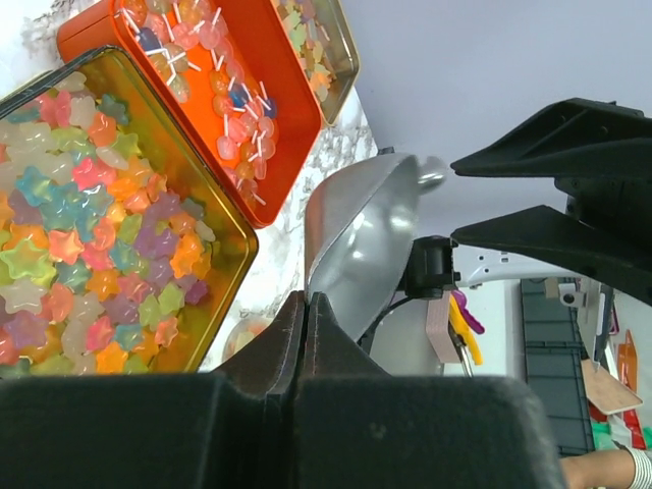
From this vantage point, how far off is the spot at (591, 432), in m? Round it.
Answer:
2.11 metres
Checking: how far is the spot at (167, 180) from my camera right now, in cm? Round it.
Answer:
30 centimetres
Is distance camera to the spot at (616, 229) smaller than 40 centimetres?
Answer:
yes
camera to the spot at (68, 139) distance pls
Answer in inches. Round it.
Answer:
9 inches
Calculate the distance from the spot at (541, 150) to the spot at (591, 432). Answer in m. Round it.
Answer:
2.51 metres
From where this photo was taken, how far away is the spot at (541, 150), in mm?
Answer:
227 millimetres
